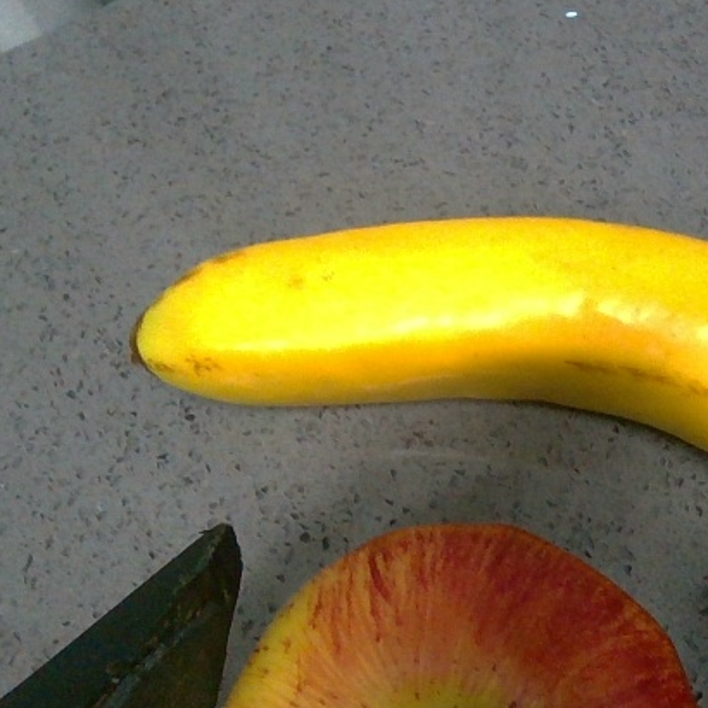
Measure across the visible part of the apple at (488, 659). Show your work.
Physical span ≈ 5.6 cm
Edges: (251, 659), (679, 659)
Span in pixels = 679 − 251 = 428 px
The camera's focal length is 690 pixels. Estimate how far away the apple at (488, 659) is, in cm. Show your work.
Depth = focal length × physical span ÷ span in pixels = 690 × 5.6 ÷ 428 = 9.0 cm
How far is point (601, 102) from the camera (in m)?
0.215
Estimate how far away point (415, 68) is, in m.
0.231
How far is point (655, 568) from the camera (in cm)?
14.7
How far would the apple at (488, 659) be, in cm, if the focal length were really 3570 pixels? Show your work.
Depth = focal length × physical span ÷ span in pixels = 3570 × 5.6 ÷ 428 = 46.7 cm
